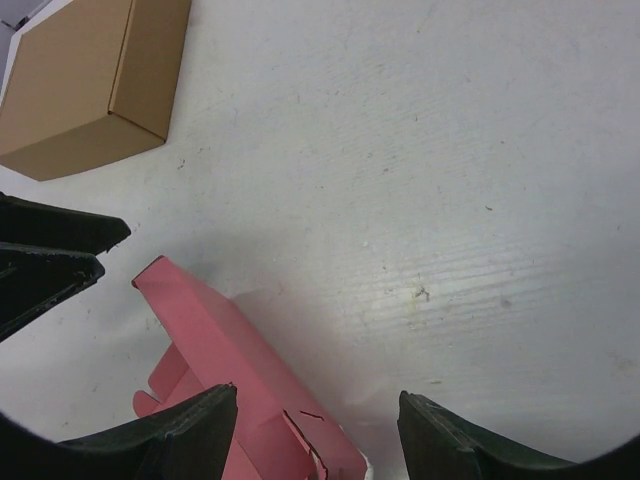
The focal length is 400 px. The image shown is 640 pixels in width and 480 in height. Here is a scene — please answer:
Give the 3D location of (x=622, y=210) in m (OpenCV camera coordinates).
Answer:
(0.141, -0.013, 0.181)

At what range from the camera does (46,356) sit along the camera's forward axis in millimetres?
412

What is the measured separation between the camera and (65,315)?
1.341 ft

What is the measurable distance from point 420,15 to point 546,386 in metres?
0.234

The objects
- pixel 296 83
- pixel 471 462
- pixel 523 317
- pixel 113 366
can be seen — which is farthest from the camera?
pixel 113 366

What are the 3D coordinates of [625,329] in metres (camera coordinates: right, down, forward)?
(0.135, 0.040, 0.171)

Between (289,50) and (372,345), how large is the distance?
0.781 ft

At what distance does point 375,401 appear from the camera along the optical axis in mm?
222

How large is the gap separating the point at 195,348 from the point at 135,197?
258 millimetres

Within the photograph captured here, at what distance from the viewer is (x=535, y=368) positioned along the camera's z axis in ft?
0.609

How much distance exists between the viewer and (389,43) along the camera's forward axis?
26.8 centimetres

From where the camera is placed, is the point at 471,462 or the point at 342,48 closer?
the point at 471,462

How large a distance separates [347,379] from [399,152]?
0.467 ft

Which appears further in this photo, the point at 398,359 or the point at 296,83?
the point at 296,83

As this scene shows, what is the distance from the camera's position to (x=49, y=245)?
0.240m

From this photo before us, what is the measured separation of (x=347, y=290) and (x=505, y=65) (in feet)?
0.525

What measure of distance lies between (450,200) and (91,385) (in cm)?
35.3

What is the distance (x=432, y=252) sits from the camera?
0.223 m

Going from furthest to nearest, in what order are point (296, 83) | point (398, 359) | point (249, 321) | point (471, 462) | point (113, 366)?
point (113, 366), point (296, 83), point (249, 321), point (398, 359), point (471, 462)

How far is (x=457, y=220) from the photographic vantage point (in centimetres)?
21.9

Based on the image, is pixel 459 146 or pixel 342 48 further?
pixel 342 48

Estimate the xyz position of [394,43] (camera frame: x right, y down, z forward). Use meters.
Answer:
(0.052, -0.133, 0.266)

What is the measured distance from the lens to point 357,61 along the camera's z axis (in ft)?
0.914
